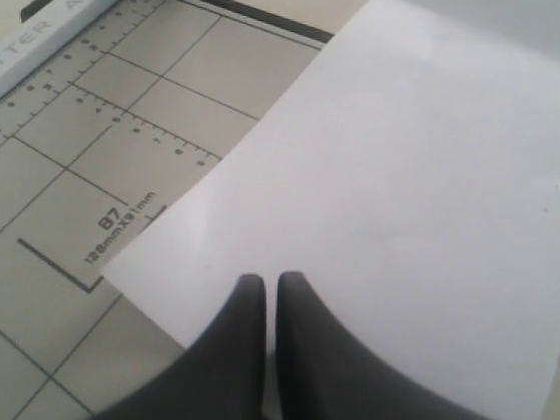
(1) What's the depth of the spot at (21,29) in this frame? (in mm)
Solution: 199 mm.
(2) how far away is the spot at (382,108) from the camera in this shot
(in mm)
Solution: 165 mm.
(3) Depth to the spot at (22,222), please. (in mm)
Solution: 157 mm.
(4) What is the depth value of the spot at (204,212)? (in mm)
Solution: 151 mm.
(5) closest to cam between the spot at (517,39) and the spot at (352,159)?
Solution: The spot at (352,159).
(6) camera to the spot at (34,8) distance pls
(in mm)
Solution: 216 mm.
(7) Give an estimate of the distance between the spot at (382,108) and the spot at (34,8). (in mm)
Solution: 164 mm.
